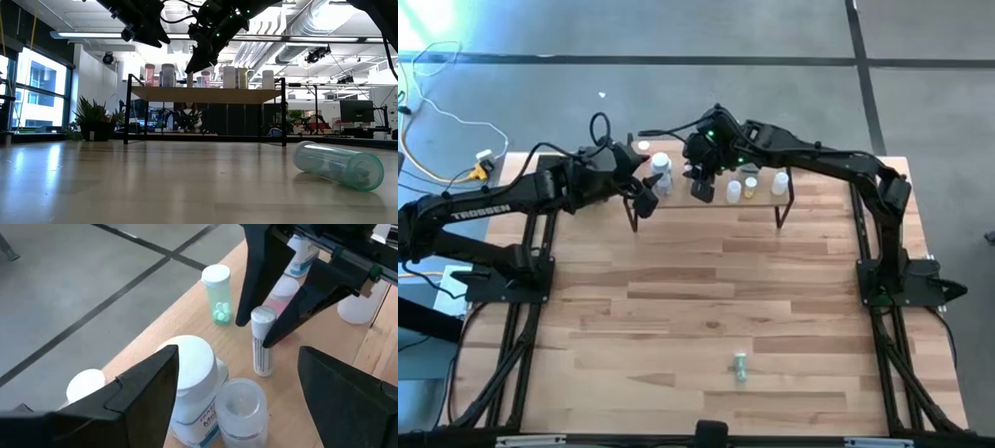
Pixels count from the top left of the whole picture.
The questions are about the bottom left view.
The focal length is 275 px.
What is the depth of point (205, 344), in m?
0.17
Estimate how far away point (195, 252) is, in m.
2.14
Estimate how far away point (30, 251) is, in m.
2.45
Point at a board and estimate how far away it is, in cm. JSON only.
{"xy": [234, 350], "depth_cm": 26.5}
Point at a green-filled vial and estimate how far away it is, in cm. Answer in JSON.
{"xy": [218, 292], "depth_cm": 26.2}
